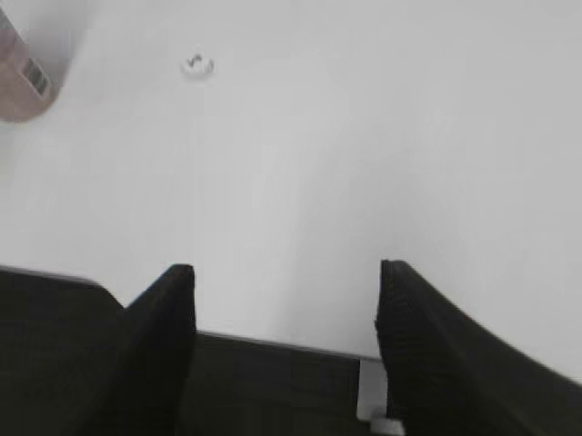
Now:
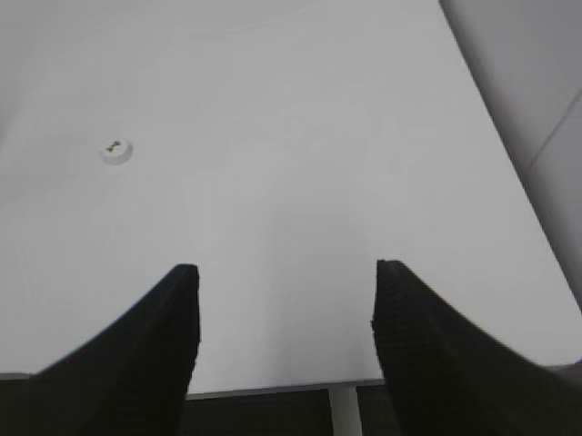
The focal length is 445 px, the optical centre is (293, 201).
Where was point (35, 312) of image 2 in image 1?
[104, 225]
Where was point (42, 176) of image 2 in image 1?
[120, 83]
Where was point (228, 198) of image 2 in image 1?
[307, 137]
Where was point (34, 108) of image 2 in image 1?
[118, 4]
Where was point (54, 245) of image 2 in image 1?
[126, 159]
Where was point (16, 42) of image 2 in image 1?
out of view
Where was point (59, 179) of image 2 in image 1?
[137, 88]
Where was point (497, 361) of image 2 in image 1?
on the gripper
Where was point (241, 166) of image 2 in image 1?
[325, 103]
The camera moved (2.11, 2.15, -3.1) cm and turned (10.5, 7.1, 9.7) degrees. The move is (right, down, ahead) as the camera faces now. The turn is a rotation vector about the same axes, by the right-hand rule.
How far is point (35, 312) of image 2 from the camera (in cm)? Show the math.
Same point in image 1: (104, 225)
Lens distortion: small
With the camera's turn undone = (104, 225) rotated by (-10.5, -7.1, -9.7) degrees = (42, 353)
Parallax in y = 353 − 312 = 41 px
Pixels from centre = 353 − 201 = 152 px
Depth = (focal length × move down − pixels from centre × move ahead) / parallax = (445 × 2.15 − 152 × (-3.1)) / 41 = (956.75 − (-471.2)) / 41 = 1427.95 / 41 = 34.8 cm
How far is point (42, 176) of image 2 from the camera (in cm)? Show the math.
Same point in image 1: (120, 83)
Lens distortion: small
With the camera's turn undone = (120, 83) rotated by (-10.5, -7.1, -9.7) degrees = (47, 199)
Parallax in y = 199 − 176 = 23 px
Pixels from centre = 199 − 201 = -2 px
Depth = (focal length × move down − pixels from centre × move ahead) / parallax = (445 × 2.15 − (-2) × (-3.1)) / 23 = (956.75 − 6.2) / 23 = 950.55 / 23 = 41.3 cm
